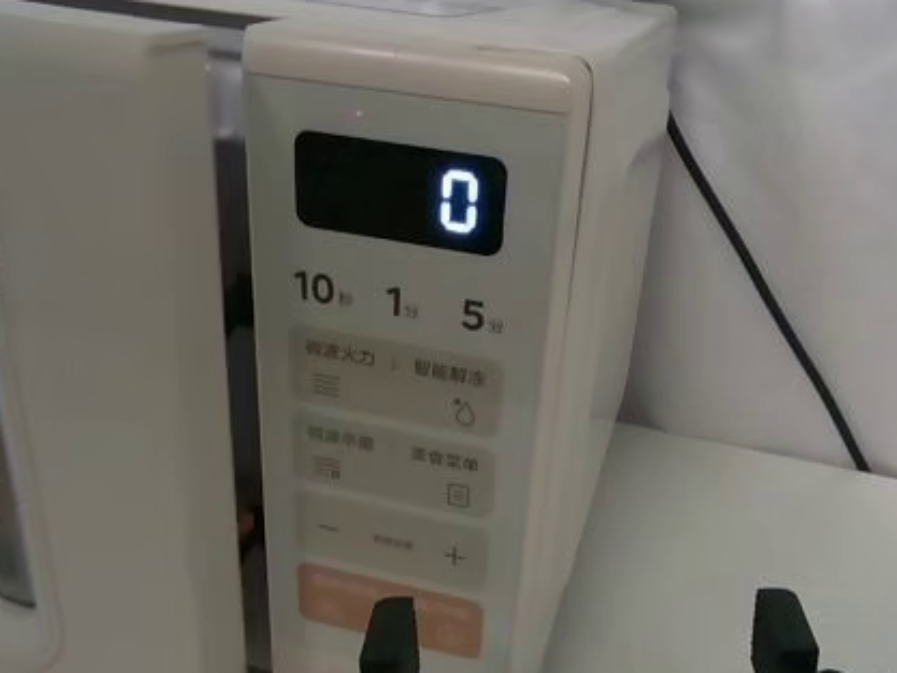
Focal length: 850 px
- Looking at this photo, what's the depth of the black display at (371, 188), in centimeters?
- 20.3 cm
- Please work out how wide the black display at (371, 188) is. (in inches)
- 0.9 in
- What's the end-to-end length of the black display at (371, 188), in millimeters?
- 52 mm
